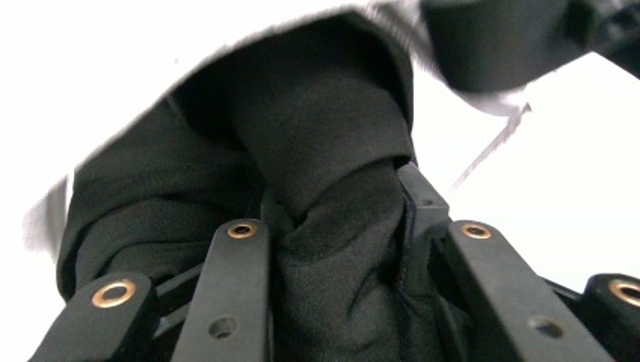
[request] Please tell me the depth of the black cloth at (317, 151) as seen from the camera. Answer in a sentence. (Use "unknown" if it's out of view.)
[reply] The black cloth at (317, 151) sits about 7 centimeters away.
[request] Where along the depth axis is the spot at (622, 150), counting from the camera? Tell me briefly.
[reply] Somewhere near 26 centimeters.
[request] Between the spot at (320, 159) and the spot at (257, 62), what's the distance? Tell me briefly.
[reply] 3 centimeters or so.
